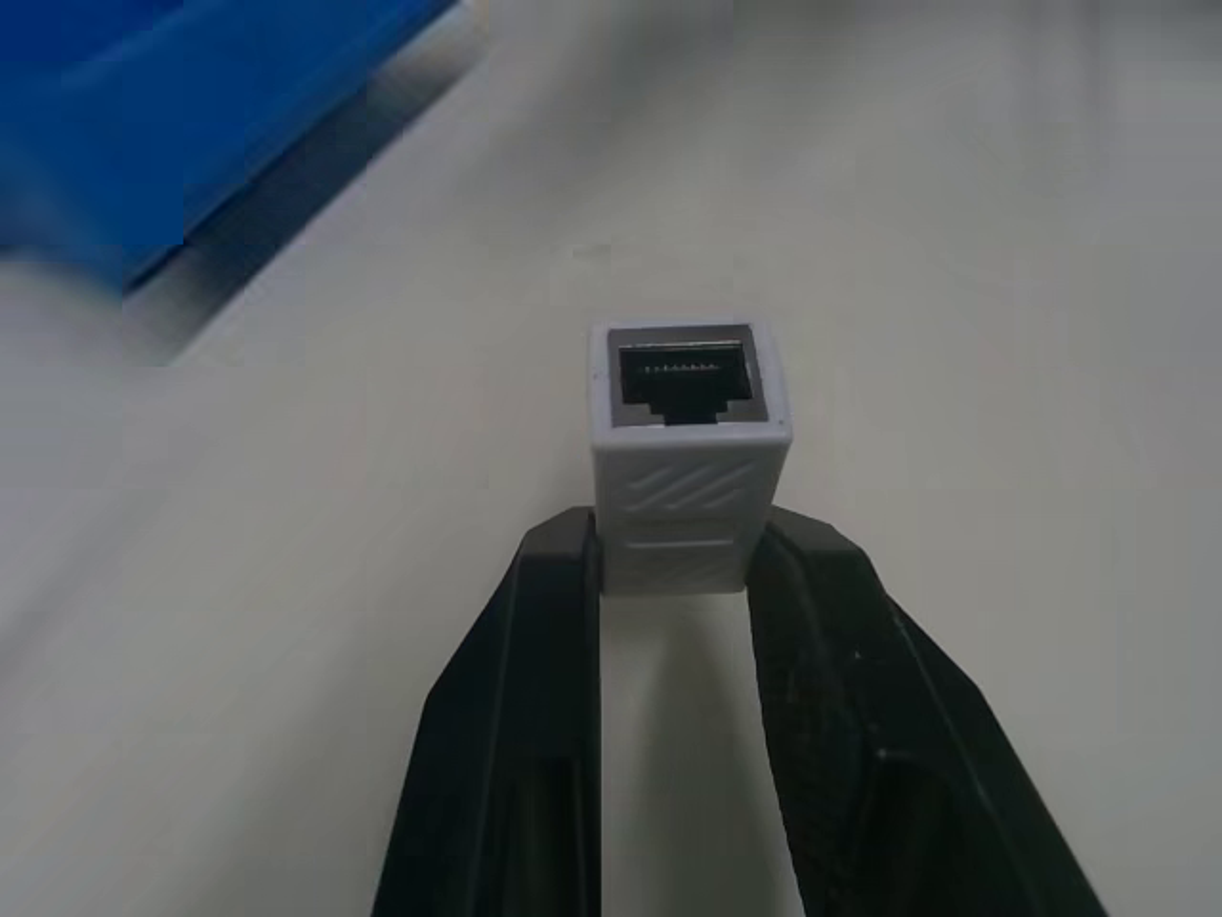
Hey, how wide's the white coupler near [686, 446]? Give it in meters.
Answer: Around 0.020 m.
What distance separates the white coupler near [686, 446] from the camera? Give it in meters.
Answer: Around 0.078 m.
